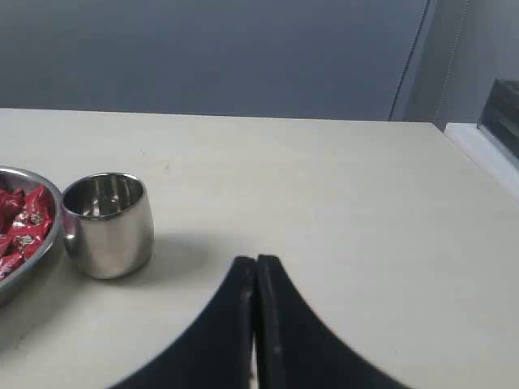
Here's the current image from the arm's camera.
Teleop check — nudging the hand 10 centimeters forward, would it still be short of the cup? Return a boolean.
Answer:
true
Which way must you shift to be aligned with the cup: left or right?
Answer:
left
